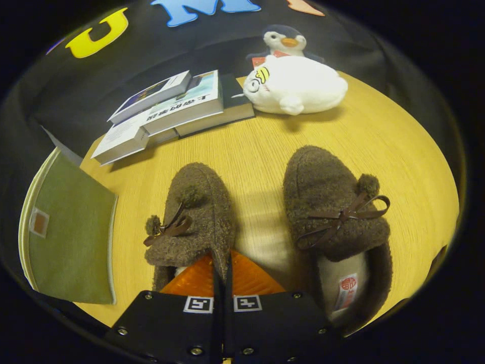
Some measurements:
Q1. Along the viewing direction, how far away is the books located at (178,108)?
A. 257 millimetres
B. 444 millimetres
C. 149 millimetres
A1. A.

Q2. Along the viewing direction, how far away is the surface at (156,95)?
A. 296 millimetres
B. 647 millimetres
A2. A.

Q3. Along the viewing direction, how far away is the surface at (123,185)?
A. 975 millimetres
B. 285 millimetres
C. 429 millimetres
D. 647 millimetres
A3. B.

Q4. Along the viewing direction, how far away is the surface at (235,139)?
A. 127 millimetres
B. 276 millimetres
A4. B.

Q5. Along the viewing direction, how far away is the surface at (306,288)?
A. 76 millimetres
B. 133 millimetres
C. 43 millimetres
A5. B.

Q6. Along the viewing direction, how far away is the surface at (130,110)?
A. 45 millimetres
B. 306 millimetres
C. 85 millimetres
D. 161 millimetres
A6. B.

